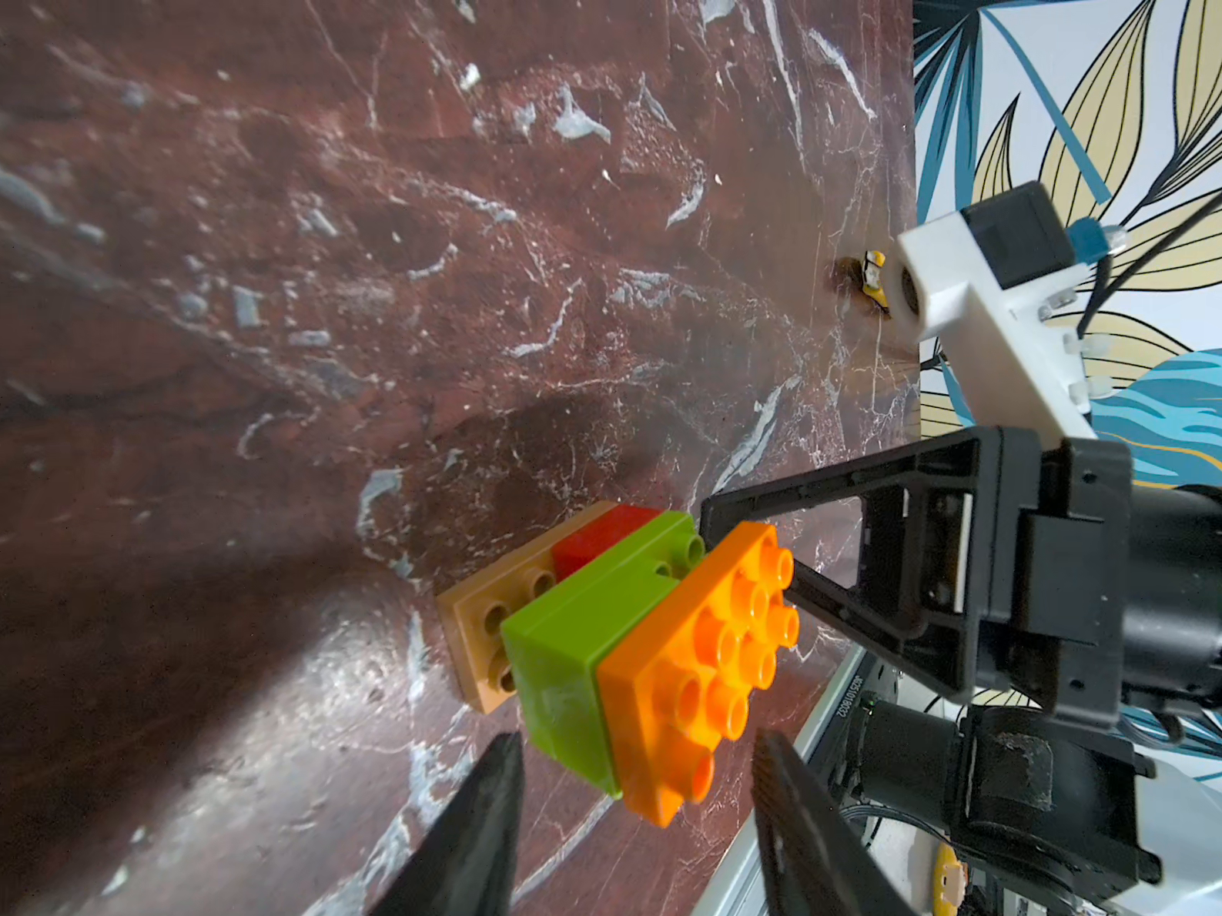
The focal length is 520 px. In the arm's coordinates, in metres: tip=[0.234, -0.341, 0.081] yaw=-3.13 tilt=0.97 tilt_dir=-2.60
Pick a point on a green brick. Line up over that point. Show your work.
Green brick: at (564, 633)
Spot straight below the gripper: (636, 753)
Gap right in the picture ≈ -0.001 m
Gap up in the picture ≈ 0.017 m
Picture right, in the arm's axes = (cos(yaw), sin(yaw)) = (cos(-3.13), sin(-3.13)) = (-1.000, -0.012)
Picture up, in the arm's axes = (-sin(yaw), cos(yaw)) = (0.012, -1.000)
Move = gap right * picture right + gap up * picture up = -0.001 * (-1.000, -0.012) + 0.017 * (0.012, -1.000) = (0.001, -0.017) m
Target = tip + move = (0.234, -0.341) + (0.001, -0.017) = (0.235, -0.358) m
Distance to move = sqrt(0.001^2 + (-0.017)^2) = 0.017 m
Lined up before the move (within 0.02 m)? 0.017 < 0.02, so yes
